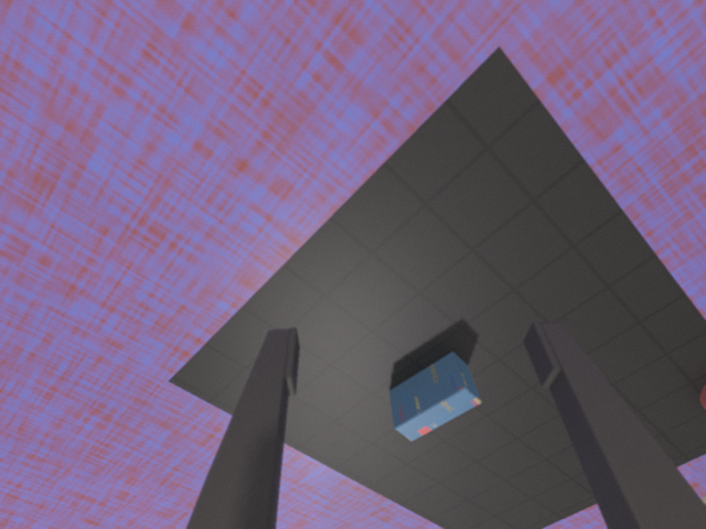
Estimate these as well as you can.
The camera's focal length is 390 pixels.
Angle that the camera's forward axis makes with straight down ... 30°
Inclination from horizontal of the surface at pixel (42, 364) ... 0°
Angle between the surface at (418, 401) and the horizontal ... 90°
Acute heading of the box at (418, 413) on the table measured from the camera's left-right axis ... 42°
